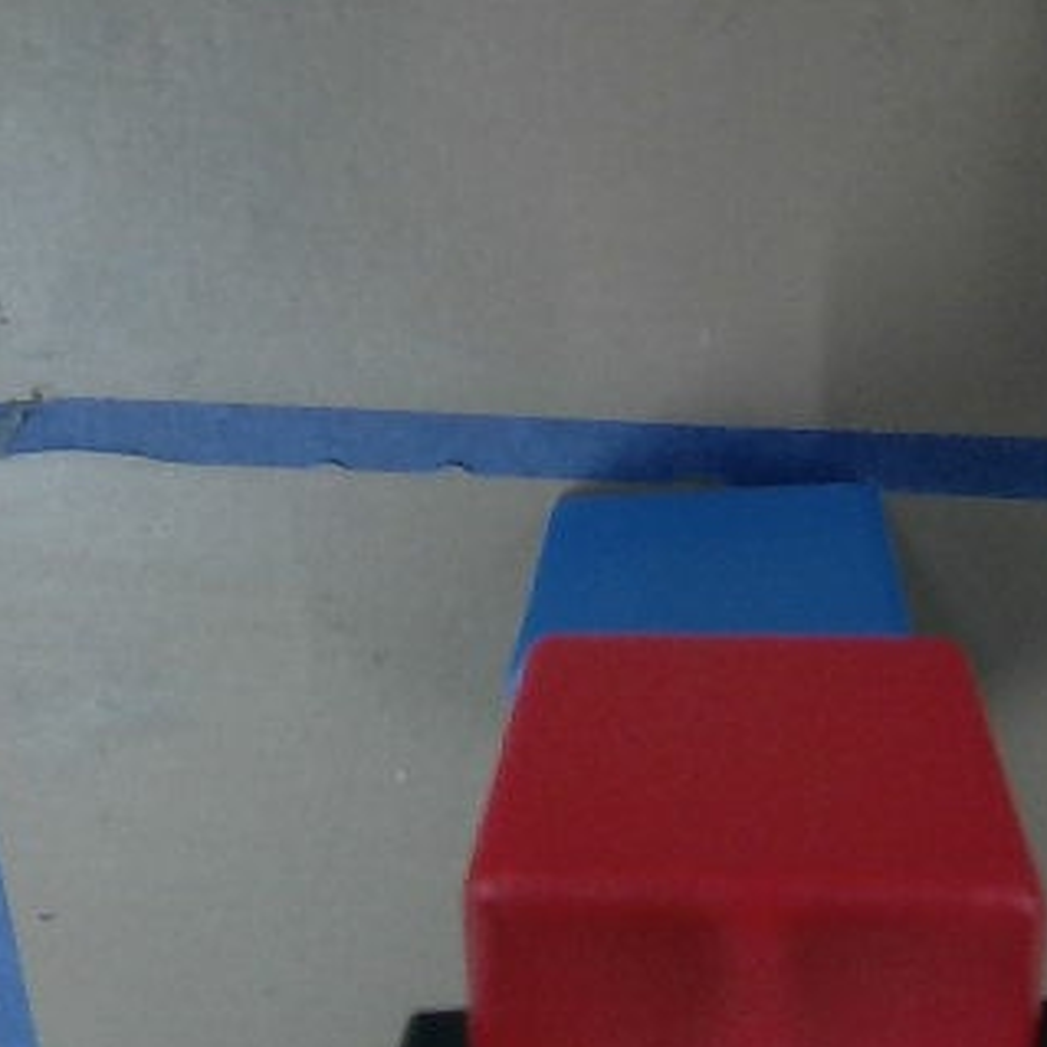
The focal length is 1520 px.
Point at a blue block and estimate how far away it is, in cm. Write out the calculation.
Pixel: (720, 562)
Opposite edges: (532, 591), (887, 547)
Span in the image = √((887 − 532)² + (591 − 547)²) = 358 px
Physical span ≈ 4.8 cm
Depth = focal length × physical span / span in the image = 1520 × 4.8 / 358 = 20.4 cm
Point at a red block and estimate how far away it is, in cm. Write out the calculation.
Pixel: (756, 900)
Opposite edges: (469, 970), (1037, 978)
Span in the image = √((1037 − 469)² + (978 − 970)²) = 568 px
Physical span ≈ 5.0 cm
Depth = focal length × physical span / span in the image = 1520 × 5.0 / 568 = 13.4 cm
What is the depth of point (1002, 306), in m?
0.210
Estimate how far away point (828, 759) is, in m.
0.147
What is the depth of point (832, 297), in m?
0.211
